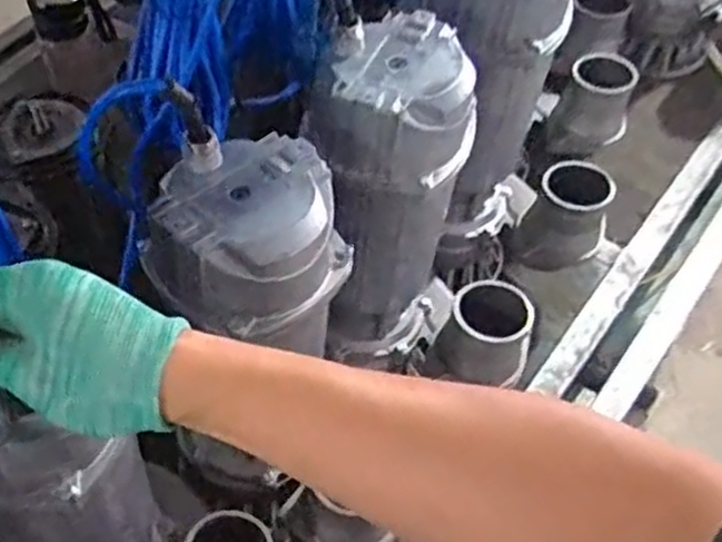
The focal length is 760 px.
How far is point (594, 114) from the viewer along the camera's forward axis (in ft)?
3.361

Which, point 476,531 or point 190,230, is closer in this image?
point 476,531

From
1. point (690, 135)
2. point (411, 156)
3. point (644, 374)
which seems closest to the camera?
point (411, 156)

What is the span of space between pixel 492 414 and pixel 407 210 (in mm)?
305

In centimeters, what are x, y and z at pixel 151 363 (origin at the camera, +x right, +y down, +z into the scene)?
(-9.7, 4.3, 33.9)

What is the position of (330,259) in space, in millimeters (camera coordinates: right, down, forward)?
(-23, -5, 537)

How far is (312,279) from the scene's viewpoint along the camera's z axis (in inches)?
20.60

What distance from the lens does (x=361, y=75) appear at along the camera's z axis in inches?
23.54

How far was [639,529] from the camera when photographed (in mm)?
360

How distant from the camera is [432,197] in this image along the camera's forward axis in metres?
0.651

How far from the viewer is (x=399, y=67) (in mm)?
608

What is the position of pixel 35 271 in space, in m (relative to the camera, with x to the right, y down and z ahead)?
(-0.150, 0.000, 0.335)

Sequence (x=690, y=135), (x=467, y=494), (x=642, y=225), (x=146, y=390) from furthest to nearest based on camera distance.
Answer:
(x=690, y=135) → (x=642, y=225) → (x=467, y=494) → (x=146, y=390)

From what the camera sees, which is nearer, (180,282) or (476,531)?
(476,531)

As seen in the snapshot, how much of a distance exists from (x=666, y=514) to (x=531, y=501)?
58 millimetres

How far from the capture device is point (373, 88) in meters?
0.589

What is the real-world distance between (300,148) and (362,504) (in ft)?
0.840

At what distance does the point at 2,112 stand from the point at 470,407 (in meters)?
0.681

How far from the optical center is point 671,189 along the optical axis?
1.141 m

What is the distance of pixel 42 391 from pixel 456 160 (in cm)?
41.3

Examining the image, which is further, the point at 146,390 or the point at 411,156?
the point at 411,156

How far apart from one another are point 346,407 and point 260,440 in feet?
0.150
